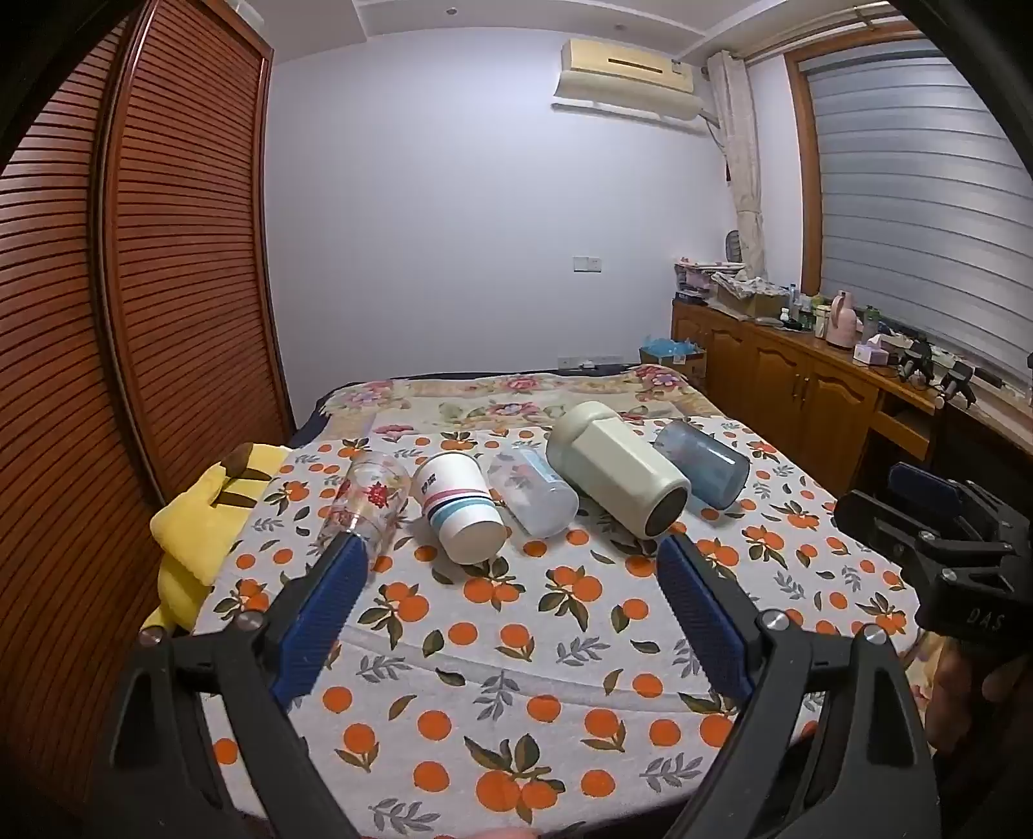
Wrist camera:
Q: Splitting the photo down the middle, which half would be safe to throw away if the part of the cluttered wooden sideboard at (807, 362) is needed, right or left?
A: left
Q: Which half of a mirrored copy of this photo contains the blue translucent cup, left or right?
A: left
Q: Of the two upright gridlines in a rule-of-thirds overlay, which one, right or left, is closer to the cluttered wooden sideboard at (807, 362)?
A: right
